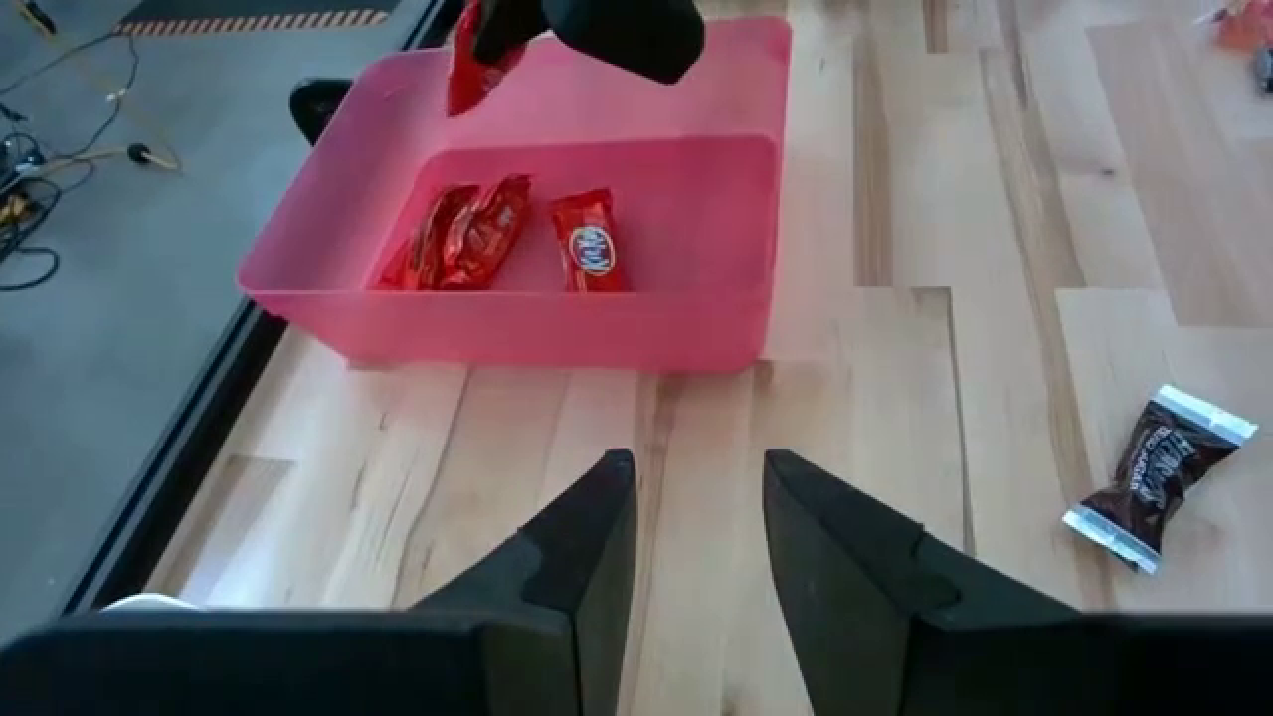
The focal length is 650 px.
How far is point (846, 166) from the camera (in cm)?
35.4
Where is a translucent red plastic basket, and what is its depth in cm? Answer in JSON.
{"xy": [581, 126], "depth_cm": 40.0}
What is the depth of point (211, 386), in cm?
33.8
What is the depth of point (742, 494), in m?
0.266
